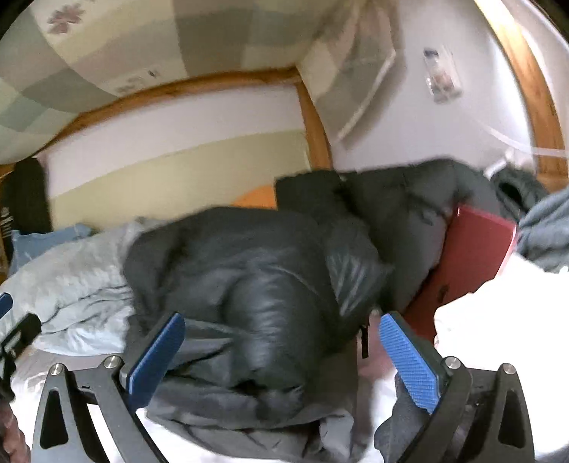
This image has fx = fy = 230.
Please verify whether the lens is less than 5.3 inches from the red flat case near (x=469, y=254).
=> No.
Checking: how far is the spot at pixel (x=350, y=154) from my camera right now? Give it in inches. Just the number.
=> 35.1
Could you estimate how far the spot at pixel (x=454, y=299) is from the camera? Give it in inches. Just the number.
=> 9.0
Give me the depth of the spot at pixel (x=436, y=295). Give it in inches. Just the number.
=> 10.5
